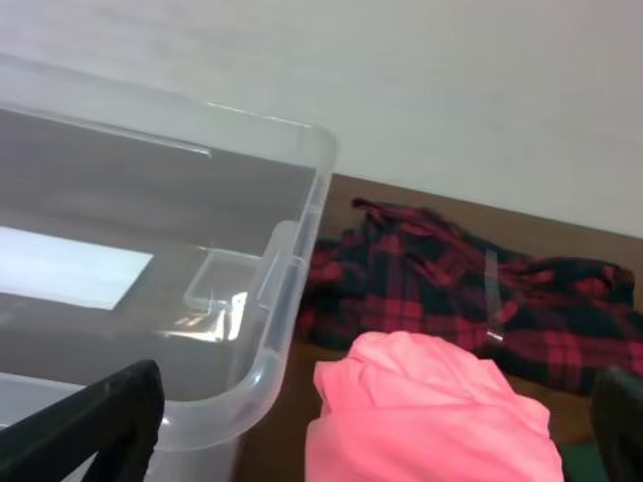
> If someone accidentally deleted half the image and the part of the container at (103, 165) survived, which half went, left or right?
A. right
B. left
A. right
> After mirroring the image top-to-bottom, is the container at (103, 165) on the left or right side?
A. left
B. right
A. left
